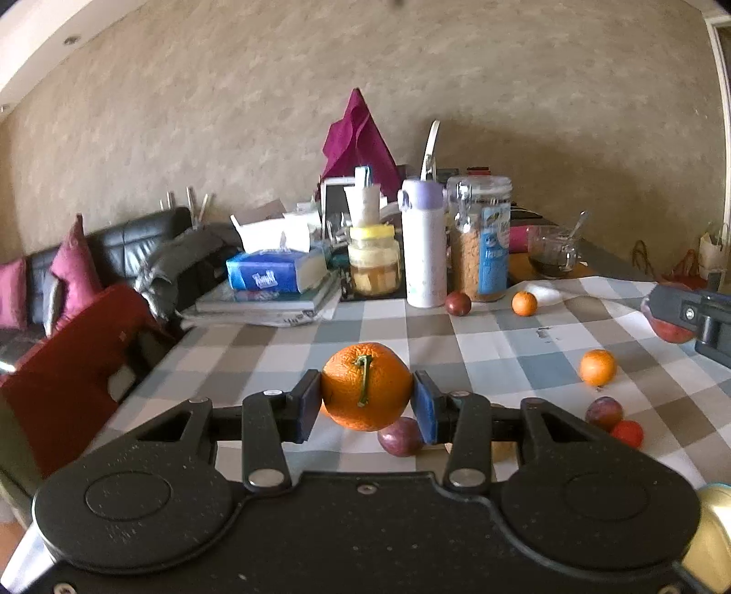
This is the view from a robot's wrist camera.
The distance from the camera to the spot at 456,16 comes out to 1169mm.
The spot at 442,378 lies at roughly 356mm from the camera.
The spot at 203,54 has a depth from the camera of 1297mm.
